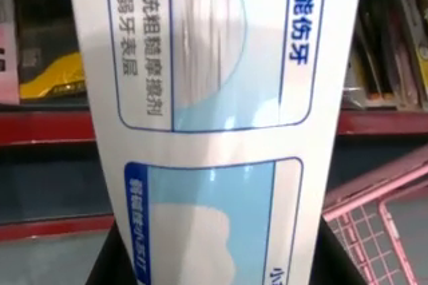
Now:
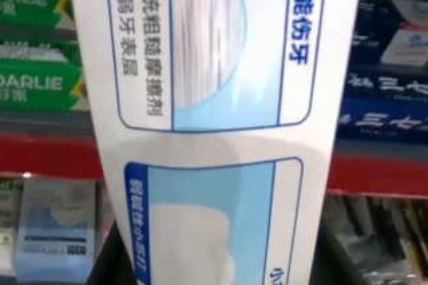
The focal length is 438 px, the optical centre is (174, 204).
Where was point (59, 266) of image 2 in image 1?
out of view
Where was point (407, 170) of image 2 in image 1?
out of view
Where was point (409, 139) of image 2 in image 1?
out of view
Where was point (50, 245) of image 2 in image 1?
out of view
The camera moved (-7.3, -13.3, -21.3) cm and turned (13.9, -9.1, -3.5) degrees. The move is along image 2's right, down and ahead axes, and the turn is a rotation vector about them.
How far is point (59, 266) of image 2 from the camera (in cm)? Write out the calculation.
In image 1: out of view, so can't triangulate
Depth by eye ≈ 70.1 cm
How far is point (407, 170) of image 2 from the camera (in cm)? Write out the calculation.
In image 1: out of view, so can't triangulate
Depth by eye ≈ 42.7 cm
